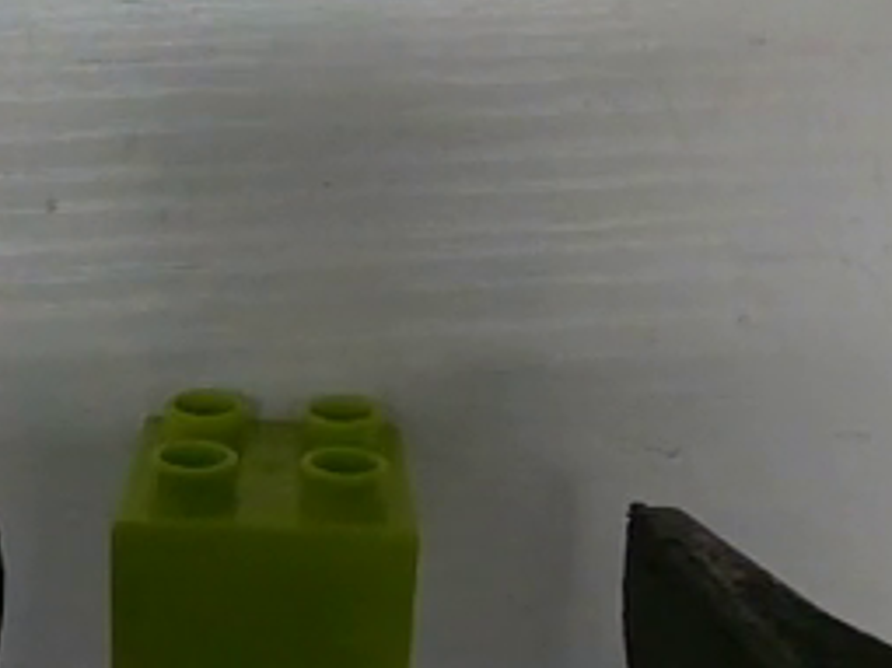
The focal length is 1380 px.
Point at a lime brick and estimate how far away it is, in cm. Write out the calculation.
Location: (264, 543)
Opposite edges: (113, 534), (417, 546)
Size in pixels = √((417 − 113)² + (546 − 534)²) = 304 px
True size ≈ 3.1 cm
Distance from the camera = focal length × true size ÷ size in pixels = 1380 × 3.1 ÷ 304 = 14.1 cm
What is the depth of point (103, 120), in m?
0.158
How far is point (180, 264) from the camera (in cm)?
16.4
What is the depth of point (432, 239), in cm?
16.4
